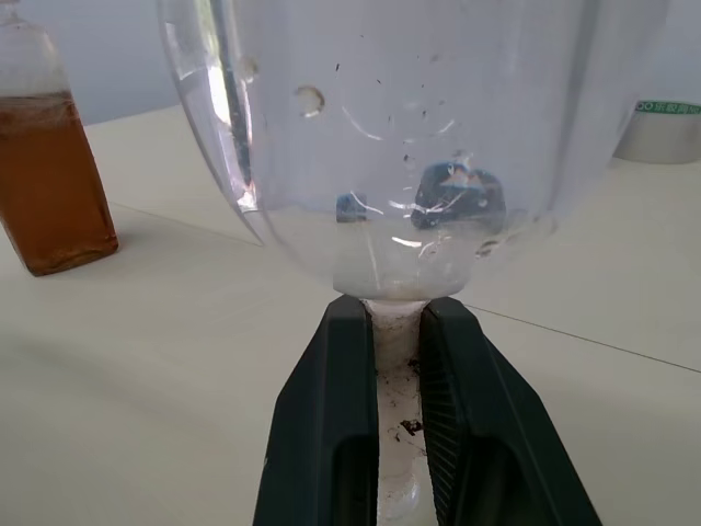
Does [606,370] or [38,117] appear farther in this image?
[38,117]

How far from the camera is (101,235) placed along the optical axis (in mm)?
271

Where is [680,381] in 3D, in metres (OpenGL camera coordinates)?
(0.133, -0.047, -0.169)

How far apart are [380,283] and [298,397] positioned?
2.6 cm

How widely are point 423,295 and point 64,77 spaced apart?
26.1 centimetres

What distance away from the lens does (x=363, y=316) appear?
7.9 cm

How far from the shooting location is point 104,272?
26.2 centimetres

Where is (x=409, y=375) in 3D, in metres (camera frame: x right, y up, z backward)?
(0.013, -0.023, -0.087)

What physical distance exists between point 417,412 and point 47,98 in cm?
26.0

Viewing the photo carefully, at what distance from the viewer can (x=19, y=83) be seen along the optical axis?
0.222 metres

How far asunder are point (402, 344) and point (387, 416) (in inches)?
0.60

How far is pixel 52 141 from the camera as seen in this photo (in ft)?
0.788

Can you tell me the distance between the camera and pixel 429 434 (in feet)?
0.250

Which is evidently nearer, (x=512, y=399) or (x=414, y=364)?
(x=512, y=399)

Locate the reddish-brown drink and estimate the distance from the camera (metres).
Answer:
[49,181], 0.244 metres

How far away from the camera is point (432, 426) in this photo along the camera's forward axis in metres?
0.075

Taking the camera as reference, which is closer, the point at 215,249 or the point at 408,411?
the point at 408,411

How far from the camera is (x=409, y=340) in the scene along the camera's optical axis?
0.086m
